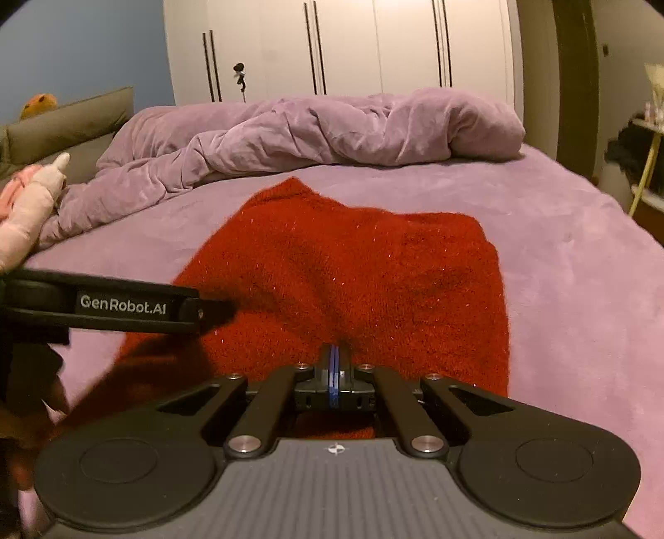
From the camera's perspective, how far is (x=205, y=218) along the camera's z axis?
521 millimetres

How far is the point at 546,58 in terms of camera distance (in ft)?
7.11

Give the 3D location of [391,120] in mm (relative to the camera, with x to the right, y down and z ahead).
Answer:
(127, -376, 645)

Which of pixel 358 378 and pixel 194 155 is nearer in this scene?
pixel 358 378

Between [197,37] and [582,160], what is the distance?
355.6 cm

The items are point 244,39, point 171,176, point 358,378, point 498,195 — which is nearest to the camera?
point 358,378

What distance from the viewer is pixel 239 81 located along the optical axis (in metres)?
1.73

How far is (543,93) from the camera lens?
2.44 metres

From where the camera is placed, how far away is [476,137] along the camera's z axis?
59.0 centimetres

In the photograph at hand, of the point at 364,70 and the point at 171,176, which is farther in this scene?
the point at 364,70

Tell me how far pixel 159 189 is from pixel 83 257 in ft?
1.03

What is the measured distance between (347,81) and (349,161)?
1.36 metres

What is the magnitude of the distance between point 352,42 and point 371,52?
13.6 cm

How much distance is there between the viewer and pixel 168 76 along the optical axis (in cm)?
176.0

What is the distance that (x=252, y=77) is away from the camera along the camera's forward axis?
172.8 centimetres

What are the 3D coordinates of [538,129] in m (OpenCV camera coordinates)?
(2.348, -1.759, 2.702)

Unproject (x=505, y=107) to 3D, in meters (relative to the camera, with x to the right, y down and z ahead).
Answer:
(0.405, -0.418, 0.573)

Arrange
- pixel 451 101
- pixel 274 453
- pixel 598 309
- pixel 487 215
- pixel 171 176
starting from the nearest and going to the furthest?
1. pixel 274 453
2. pixel 598 309
3. pixel 487 215
4. pixel 451 101
5. pixel 171 176

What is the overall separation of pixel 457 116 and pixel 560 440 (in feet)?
2.24

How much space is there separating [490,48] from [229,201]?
71.07 inches

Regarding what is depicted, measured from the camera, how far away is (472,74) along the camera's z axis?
1.42 metres

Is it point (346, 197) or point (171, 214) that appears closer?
point (346, 197)

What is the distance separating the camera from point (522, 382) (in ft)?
0.55
